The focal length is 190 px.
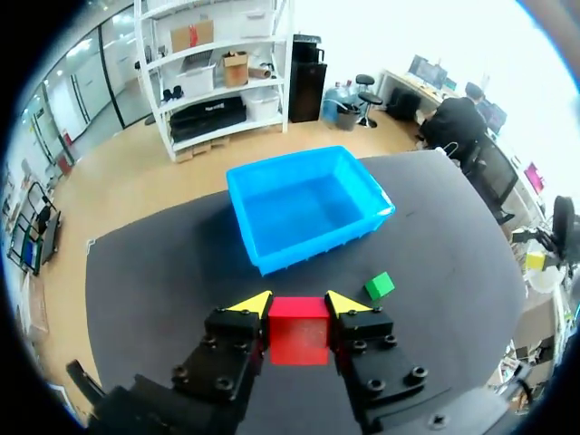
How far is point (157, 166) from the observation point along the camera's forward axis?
1.383 metres

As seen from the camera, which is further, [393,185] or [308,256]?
[393,185]

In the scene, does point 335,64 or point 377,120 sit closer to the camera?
point 335,64

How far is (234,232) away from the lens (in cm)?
31.1

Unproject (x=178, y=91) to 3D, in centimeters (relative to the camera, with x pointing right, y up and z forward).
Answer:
(-94.0, 102.0, 101.3)

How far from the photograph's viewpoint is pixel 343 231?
0.800 ft

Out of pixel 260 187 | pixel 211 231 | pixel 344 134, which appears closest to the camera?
pixel 211 231

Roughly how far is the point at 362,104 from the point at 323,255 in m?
2.169

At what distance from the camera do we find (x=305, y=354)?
80 millimetres

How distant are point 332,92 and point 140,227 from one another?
2.081 metres

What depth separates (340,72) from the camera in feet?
5.239

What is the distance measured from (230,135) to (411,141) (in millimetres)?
2142

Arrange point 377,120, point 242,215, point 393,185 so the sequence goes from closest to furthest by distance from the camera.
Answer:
1. point 242,215
2. point 393,185
3. point 377,120

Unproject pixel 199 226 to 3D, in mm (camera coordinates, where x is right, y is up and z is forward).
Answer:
(-178, -8, 312)

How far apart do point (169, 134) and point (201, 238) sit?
1598 millimetres

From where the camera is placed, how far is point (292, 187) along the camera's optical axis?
363mm

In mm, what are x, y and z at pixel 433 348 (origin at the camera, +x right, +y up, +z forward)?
(231, -217, 210)

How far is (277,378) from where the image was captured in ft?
0.631

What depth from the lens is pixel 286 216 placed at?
329mm

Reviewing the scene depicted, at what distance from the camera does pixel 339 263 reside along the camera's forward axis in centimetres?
29.3

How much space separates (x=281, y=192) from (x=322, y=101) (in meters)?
1.922

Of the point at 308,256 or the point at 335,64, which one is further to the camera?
the point at 335,64

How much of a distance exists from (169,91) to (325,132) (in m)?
1.535
